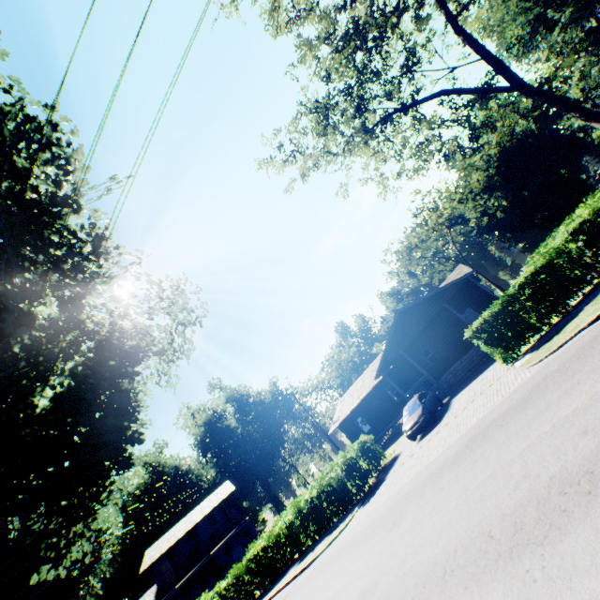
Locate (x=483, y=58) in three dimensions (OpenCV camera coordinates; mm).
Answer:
(9465, -12466, 15492)

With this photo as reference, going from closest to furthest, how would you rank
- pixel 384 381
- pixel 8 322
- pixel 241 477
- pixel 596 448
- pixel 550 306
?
pixel 596 448 < pixel 8 322 < pixel 550 306 < pixel 384 381 < pixel 241 477

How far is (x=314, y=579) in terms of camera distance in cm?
1167

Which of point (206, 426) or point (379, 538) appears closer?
point (379, 538)

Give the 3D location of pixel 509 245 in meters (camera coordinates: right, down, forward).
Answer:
(37.30, -9.76, 53.41)

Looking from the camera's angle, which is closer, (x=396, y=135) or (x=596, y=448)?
(x=596, y=448)

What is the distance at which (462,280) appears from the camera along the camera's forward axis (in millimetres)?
21719

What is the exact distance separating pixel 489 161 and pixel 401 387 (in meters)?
37.5

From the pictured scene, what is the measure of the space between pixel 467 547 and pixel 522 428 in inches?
131

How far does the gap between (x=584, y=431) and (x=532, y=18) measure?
209 feet

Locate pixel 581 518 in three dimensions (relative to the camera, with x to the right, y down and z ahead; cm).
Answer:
(359, 279, 383)

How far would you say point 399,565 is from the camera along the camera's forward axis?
6.84 meters

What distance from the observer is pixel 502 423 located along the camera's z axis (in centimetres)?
862

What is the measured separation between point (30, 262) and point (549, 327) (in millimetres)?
18637

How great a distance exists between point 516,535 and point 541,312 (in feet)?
36.2

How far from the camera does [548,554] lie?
3.81m

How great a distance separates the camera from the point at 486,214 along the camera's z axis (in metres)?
52.3

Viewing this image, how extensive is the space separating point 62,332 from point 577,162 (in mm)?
67784

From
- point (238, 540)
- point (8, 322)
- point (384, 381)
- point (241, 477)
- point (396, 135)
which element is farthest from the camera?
point (241, 477)

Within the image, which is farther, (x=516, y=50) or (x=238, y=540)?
(x=516, y=50)

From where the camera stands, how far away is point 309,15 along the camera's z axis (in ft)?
50.8

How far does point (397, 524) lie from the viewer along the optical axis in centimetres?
910

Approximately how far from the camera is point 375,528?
34.6 feet
